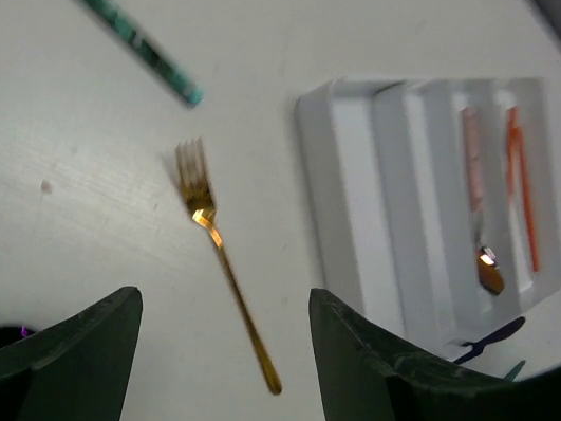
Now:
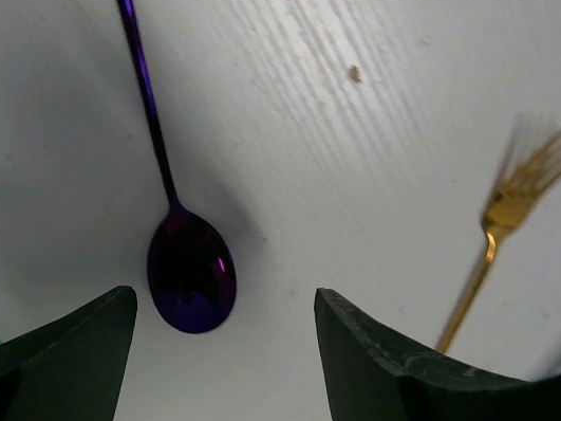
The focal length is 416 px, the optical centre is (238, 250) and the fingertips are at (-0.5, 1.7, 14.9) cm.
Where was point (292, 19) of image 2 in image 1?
out of view
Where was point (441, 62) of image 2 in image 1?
[93, 152]
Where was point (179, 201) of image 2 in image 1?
out of view
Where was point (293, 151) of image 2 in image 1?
[41, 249]
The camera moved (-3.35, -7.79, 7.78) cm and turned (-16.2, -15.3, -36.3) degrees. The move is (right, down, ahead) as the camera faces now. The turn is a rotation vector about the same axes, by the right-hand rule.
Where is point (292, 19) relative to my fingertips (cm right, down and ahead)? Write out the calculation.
Same point in image 1: out of view, so can't triangulate
Estimated depth ≈ 15.3 cm
Right of the camera = (x − centre x) × depth / focal length = (292 − 238) × 15.3 / 416 = 2.0 cm
Down from the camera = (y − centre y) × depth / focal length = (19 − 250) × 15.3 / 416 = -8.5 cm
Offset = (right, down, depth) − fingertips = (2.0, -8.5, 15.3) − (-0.5, 1.7, 14.9) = (2.5, -10.2, 0.4) cm
Is that point where the fingertips would close? no
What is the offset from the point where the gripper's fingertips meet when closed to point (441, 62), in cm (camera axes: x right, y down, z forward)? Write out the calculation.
Same point in image 1: (93, 152)
Lens distortion: small
Without the rotation = (93, 152) rotated by (16.2, 15.3, 36.3) degrees = (324, -13)
Disparity in x = 324 − 441 = -117 px
Pixels from centre = 324 − 238 = 86 px
Depth = (focal length × move right − pixels from centre × move ahead) / disparity = (416 × (-3.35) − 86 × 7.78) / (-117) = (-1393.6 − 669.08) / (-117) = -2062.68 / (-117) = 17.6 cm
Right of the camera = (x − centre x) × depth / focal length = (441 − 238) × 17.6 / 416 = 8.6 cm
Down from the camera = (y − centre y) × depth / focal length = (62 − 250) × 17.6 / 416 = -8.0 cm
Offset = (right, down, depth) − fingertips = (8.6, -8.0, 17.6) − (-0.5, 1.7, 14.9) = (9.1, -9.7, 2.7) cm
Is that point where the fingertips would close? no
